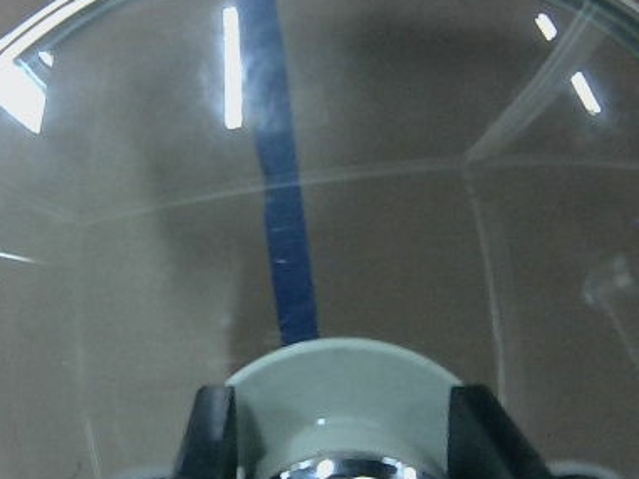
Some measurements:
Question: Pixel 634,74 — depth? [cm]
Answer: 19 cm

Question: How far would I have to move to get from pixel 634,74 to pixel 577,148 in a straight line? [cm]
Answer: 2 cm

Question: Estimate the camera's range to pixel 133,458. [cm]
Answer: 21 cm

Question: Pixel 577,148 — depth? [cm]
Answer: 20 cm

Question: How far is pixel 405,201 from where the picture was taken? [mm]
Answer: 198 mm

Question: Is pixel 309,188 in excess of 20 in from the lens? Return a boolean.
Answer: False

